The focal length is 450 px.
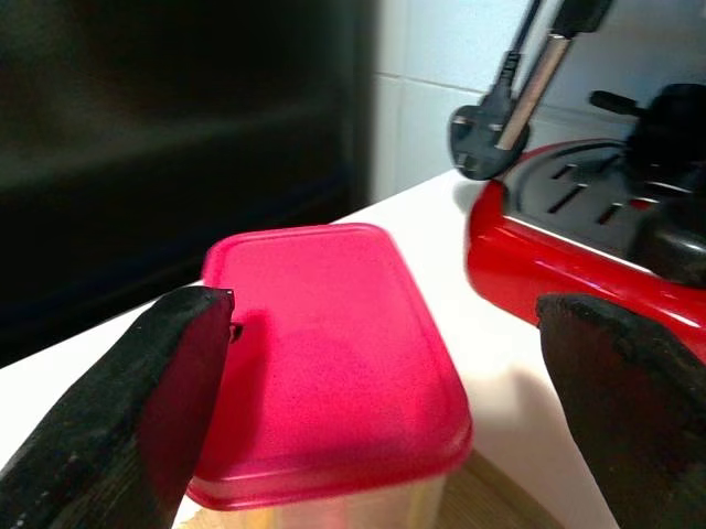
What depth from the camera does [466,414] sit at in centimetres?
10.2

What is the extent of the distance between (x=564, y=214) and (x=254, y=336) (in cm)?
18.8

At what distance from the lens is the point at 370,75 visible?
1.643 feet

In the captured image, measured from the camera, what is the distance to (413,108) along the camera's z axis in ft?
1.67

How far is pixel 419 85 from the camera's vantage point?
1.609ft

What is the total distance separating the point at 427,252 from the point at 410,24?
0.30 meters

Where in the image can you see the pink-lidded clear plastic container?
(332, 365)

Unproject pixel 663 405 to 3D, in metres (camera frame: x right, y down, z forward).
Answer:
(0.044, 0.021, 0.062)

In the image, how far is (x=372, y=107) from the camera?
51.5 cm

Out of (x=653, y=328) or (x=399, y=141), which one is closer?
(x=653, y=328)

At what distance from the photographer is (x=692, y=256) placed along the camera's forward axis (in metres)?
0.18

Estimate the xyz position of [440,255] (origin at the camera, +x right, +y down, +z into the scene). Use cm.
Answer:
(5.6, -0.2, 27.9)

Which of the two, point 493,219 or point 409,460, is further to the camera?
point 493,219

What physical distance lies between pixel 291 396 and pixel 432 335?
4.2 centimetres

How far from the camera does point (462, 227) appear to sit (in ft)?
1.01

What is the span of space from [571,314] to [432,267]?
0.599ft

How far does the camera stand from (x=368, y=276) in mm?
145

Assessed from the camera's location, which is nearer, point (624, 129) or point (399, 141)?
point (624, 129)
